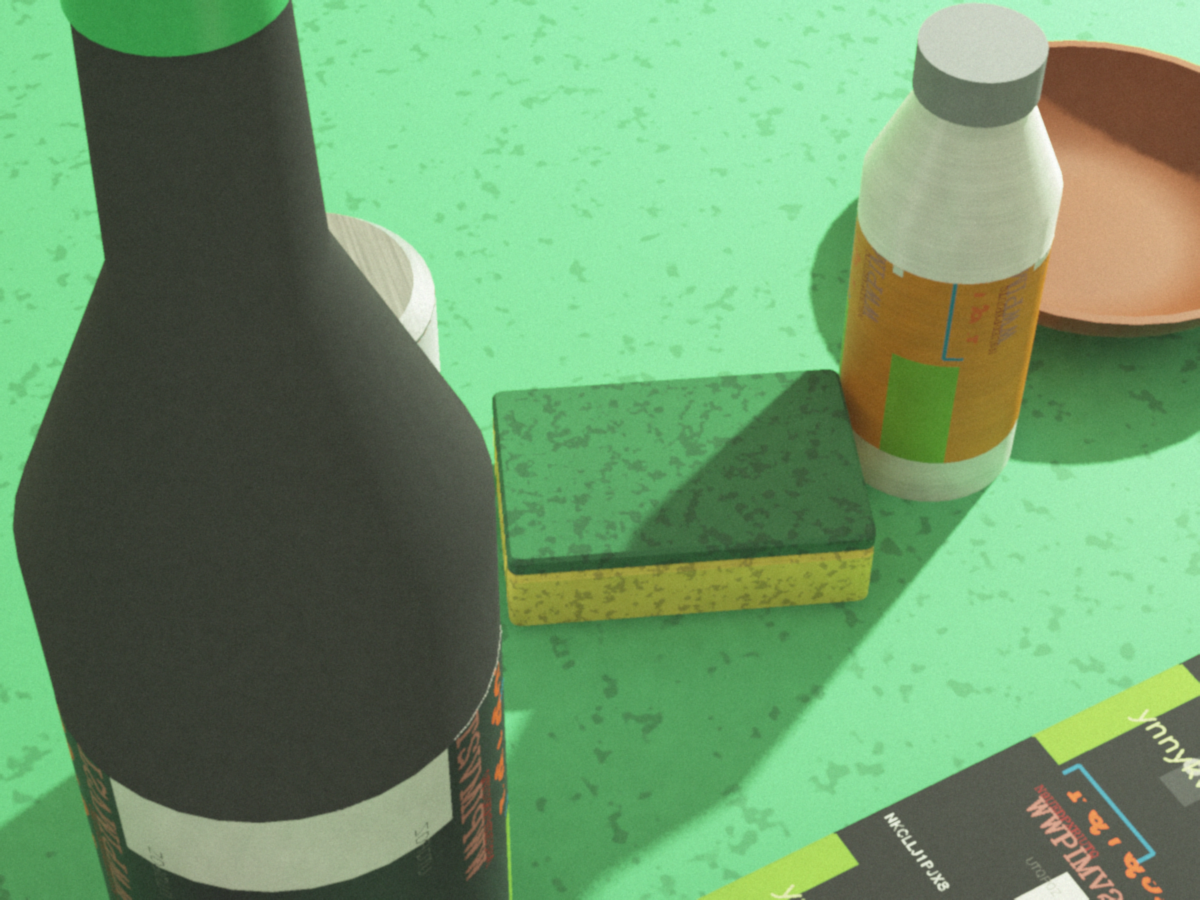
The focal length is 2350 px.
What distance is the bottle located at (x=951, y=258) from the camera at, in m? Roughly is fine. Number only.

0.56

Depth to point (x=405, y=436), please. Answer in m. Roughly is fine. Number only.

0.35

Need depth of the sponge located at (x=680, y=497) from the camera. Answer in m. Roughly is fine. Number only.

0.59

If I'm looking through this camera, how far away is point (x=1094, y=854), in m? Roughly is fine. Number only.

0.52

